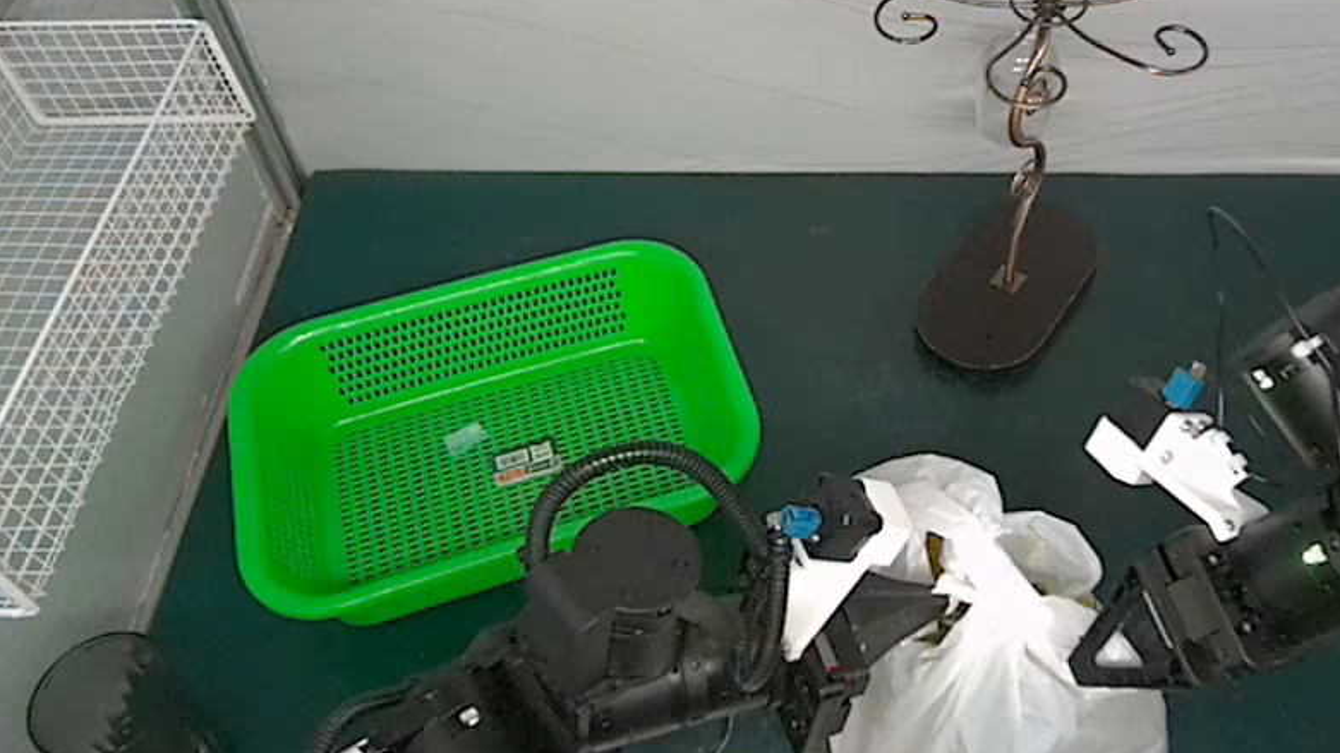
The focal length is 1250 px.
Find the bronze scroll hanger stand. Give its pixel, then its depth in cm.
(1011, 283), 113.1 cm
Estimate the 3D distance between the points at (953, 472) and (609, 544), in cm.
24.6
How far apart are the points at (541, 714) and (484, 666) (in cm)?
4.0
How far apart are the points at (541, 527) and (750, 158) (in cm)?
76.2
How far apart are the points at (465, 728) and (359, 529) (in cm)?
49.6
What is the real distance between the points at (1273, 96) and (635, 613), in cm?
90.6
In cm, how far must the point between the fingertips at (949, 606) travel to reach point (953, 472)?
8.5
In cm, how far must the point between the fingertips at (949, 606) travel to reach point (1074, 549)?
9.4
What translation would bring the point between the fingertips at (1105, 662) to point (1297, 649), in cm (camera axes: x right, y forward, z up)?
7.3, -6.8, 2.6
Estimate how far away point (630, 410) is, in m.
1.058
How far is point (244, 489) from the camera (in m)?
0.918
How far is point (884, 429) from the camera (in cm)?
105.7
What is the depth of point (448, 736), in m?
0.541
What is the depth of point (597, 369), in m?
1.090
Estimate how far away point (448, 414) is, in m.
1.058
